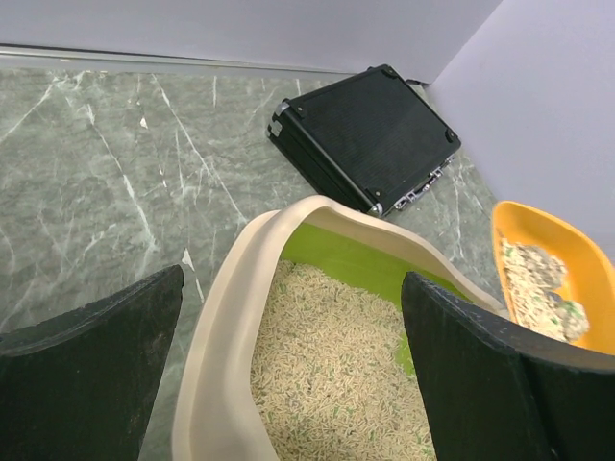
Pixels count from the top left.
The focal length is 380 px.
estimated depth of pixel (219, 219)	0.457 m
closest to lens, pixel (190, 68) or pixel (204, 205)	pixel (204, 205)
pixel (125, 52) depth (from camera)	0.525 m
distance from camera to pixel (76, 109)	0.448 m
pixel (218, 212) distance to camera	0.461 m
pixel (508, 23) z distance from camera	0.697 m
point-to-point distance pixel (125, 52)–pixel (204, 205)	0.265 m
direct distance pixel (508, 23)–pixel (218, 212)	0.655 m
